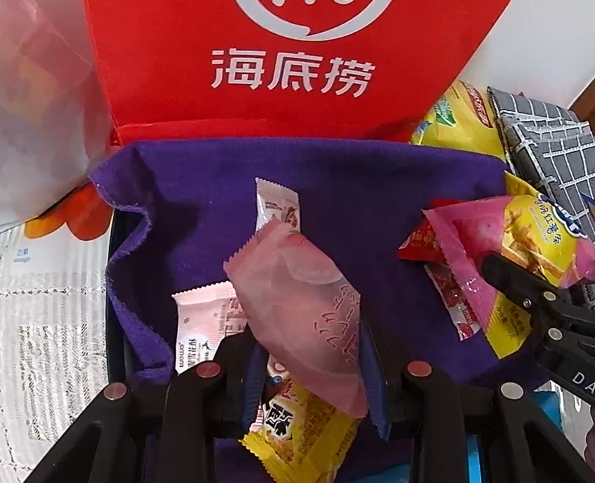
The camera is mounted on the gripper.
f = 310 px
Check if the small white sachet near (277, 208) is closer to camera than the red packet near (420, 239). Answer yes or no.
Yes
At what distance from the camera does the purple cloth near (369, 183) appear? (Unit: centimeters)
Approx. 23.7 cm
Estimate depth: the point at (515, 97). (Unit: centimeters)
Approx. 27.8 cm
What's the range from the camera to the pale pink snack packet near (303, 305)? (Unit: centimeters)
Approx. 10.0 cm
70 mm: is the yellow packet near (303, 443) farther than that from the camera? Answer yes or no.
Yes
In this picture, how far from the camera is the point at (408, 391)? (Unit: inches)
Approx. 2.7 in
